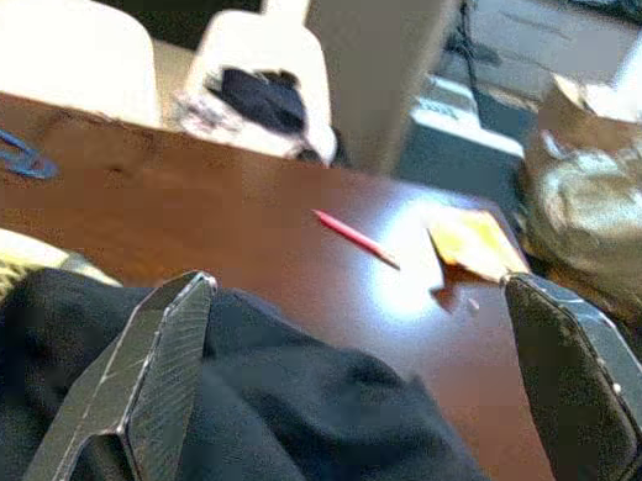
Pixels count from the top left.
* **which farther pixel column 582, row 412 or pixel column 216, row 43:** Pixel column 216, row 43
* **which farther pixel column 163, row 324 or pixel column 378, row 440:** Pixel column 378, row 440
* **which farther pixel column 290, row 116 or pixel column 87, row 57:** Pixel column 290, row 116
* **3D distance between pixel column 87, row 57 and pixel column 378, row 440:** 78.9 cm
* **measured depth of pixel column 241, row 43:** 109.6 cm
* **true distance pixel column 163, row 324 to pixel column 216, row 43:** 110.3 cm
